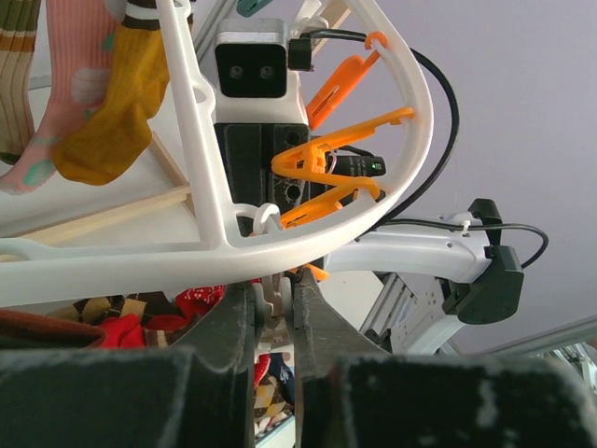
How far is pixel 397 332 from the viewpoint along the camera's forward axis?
2.046 ft

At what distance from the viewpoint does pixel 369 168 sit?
33.2 cm

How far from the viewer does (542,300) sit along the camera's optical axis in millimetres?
866

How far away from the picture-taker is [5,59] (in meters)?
0.349

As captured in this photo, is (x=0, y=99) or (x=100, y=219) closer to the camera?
(x=0, y=99)

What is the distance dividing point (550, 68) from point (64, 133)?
0.741m

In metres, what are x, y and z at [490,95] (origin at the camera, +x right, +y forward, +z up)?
(0.349, 0.742, 0.234)

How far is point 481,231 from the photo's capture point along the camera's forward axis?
419 millimetres

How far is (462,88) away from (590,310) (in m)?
0.520

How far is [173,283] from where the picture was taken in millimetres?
119

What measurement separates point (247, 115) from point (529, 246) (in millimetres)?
766

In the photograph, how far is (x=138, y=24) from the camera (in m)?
0.319

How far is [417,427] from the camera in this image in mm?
31

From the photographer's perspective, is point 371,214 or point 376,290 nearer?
point 371,214

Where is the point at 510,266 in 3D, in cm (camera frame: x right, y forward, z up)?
(20.8, 39.9, -4.2)

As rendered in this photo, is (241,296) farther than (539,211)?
No

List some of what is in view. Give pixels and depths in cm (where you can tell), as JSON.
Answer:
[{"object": "small white clip", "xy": [278, 296], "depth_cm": 13.1}, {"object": "ring", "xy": [165, 267]}]

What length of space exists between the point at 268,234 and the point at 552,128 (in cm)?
76.3
